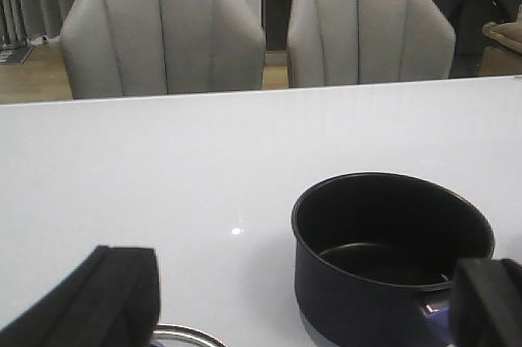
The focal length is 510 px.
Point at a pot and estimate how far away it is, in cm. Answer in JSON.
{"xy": [383, 237], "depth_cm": 53.9}
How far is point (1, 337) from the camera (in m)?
0.080
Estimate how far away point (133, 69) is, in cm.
113.3
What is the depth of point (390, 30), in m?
1.301
